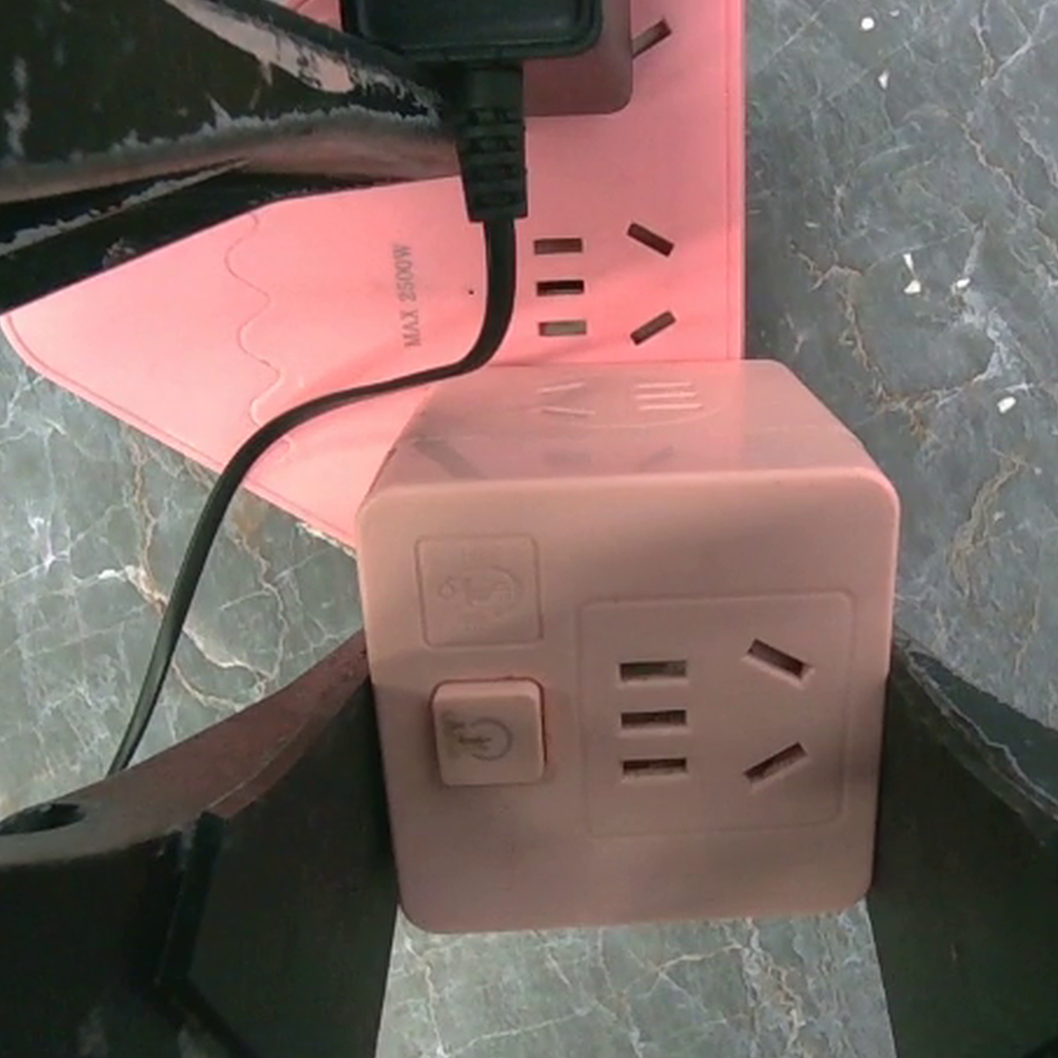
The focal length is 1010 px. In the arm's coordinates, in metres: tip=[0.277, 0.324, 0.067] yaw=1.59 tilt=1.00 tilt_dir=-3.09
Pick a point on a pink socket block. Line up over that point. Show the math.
Pink socket block: at (631, 517)
Going straight down, the gripper lands at: (633, 616)
Error right in the image ≈ 0.002 m
Error up in the image ≈ 0.011 m
Image right, in the arm's axes = (cos(yaw), sin(yaw)) = (cos(1.59), sin(1.59)) = (-0.019, 1.000)
Image up, in the arm's axes = (-sin(yaw), cos(yaw)) = (-1.000, -0.019)
Move = error right · image right + error up · image up = 0.002 · (-0.019, 1.000) + 0.011 · (-1.000, -0.019) = (-0.011, 0.002) m
Target = tip + move = (0.277, 0.324) + (-0.011, 0.002) = (0.266, 0.326) m
Length of the move = √((-0.011)² + 0.002²) = 0.011 m
Lined up to begin with (within 0.02 m)? 0.011 < 0.02, so yes
